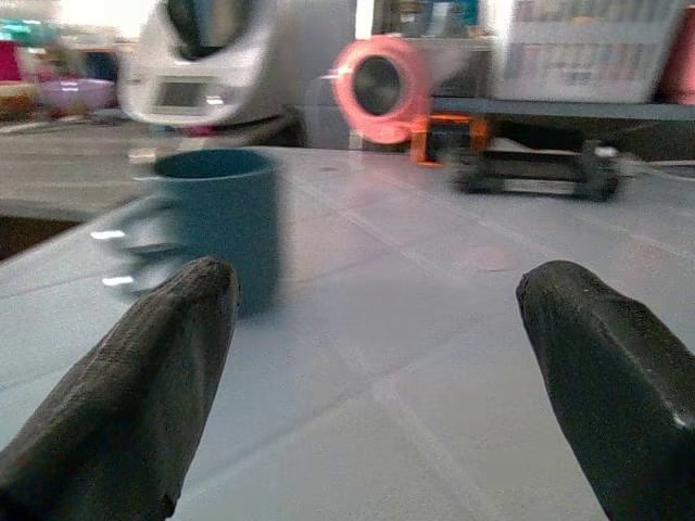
Under 900 mm from the camera, the white basket at [592, 49]?
=> Yes.
camera to the spot at pixel [100, 195] distance pls
Tell me briefly.
=> Close to 490 mm.
Give an estimate of the distance between the spot at pixel [397, 225] and the white basket at [592, 49]. Answer in a sentence.
=> That's roughly 410 mm.
The spot at pixel [42, 74] is how far from the spot at pixel [603, 26]? Answer in a sentence.
=> I'd say 1197 mm.
Next: the spot at pixel [240, 87] or the spot at pixel [270, 314], which is closer to the camera? Answer in a sentence.
=> The spot at pixel [270, 314] is closer.
Figure out whether the spot at pixel [603, 26] or the spot at pixel [42, 74] is nearer the camera. Tell me briefly.
=> Closer: the spot at pixel [603, 26]
